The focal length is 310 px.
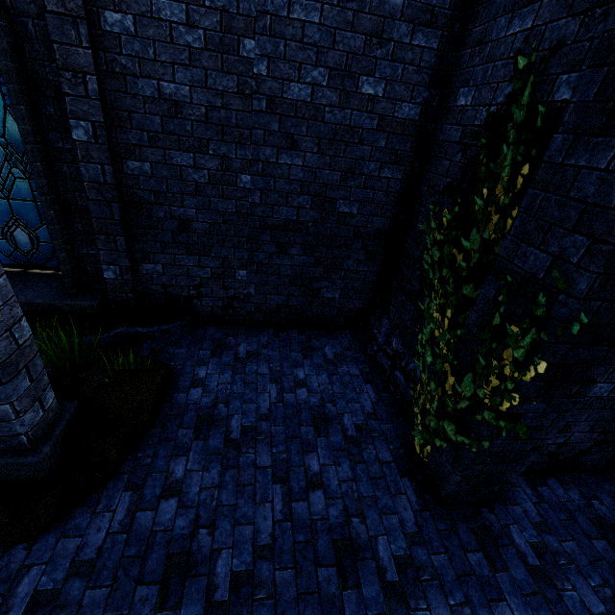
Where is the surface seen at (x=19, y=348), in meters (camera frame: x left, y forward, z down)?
(2.40, 2.56, 0.34)

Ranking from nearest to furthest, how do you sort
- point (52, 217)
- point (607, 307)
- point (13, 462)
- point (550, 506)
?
1. point (607, 307)
2. point (13, 462)
3. point (550, 506)
4. point (52, 217)

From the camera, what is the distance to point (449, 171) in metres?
3.91

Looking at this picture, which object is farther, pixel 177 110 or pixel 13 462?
pixel 177 110

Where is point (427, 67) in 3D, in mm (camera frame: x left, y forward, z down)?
(-1556, 4000, -3119)

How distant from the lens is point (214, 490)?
322cm

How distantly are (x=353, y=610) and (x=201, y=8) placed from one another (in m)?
6.16

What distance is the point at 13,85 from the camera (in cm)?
341

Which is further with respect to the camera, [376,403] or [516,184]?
[376,403]

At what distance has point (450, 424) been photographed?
9.96ft

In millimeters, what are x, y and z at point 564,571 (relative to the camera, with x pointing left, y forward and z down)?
(-2523, 3018, 2589)

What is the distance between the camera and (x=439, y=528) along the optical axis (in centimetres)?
320

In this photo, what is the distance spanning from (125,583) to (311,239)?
4484 mm

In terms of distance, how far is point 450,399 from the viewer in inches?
120

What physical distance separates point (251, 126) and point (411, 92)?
2198 mm

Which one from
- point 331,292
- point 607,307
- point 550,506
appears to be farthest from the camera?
point 331,292

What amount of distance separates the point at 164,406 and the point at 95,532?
1.44m

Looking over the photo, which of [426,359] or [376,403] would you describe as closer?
[426,359]

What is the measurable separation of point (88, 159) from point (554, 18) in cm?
515

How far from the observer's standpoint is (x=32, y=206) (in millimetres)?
4625

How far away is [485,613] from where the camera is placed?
266 cm

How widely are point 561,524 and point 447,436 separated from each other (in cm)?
171

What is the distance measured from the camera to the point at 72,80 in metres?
3.59
